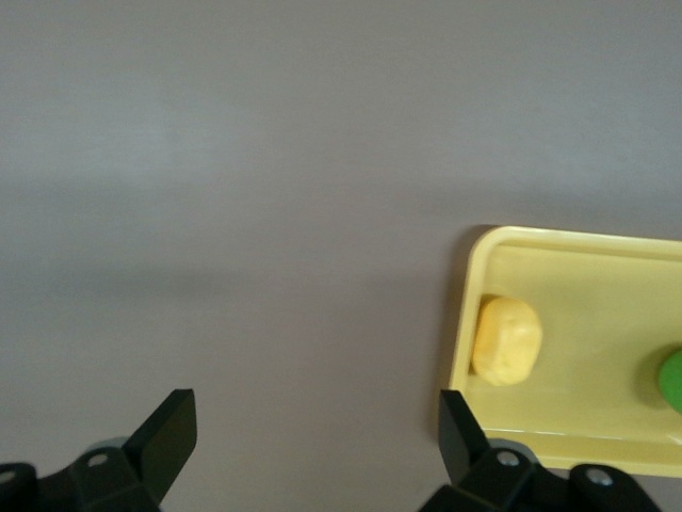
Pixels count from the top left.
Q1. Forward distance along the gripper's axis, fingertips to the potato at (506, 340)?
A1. 235mm

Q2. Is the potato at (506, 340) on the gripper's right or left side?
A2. Right

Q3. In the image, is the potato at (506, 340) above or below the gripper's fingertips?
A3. Above

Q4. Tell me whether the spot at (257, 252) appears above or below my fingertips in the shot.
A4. Above

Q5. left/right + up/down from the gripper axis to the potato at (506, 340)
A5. Right: 168mm / down: 37mm

